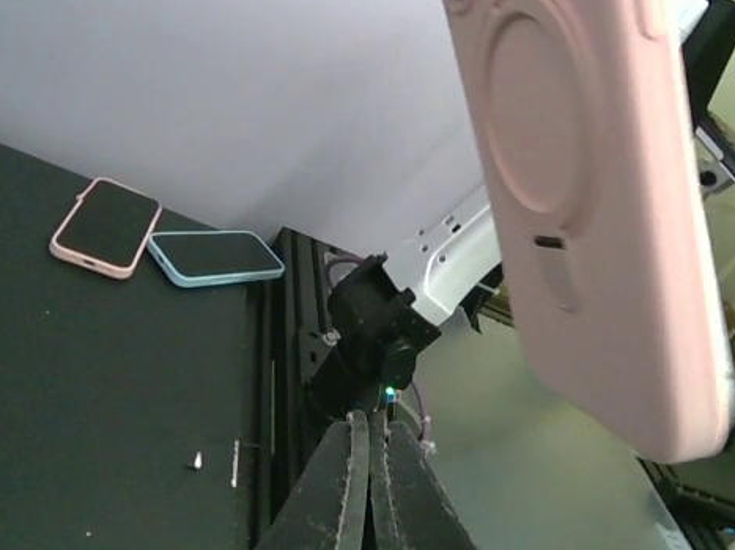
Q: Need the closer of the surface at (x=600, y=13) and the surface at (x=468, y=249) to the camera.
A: surface at (x=600, y=13)
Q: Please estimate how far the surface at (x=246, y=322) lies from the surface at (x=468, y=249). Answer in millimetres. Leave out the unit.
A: 252
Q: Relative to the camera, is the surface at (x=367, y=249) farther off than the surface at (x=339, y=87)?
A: Yes.
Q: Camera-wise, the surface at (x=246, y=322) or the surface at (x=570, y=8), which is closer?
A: surface at (x=570, y=8)
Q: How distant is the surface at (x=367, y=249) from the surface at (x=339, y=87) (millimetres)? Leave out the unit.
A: 234
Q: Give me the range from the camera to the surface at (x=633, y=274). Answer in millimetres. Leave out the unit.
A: 115
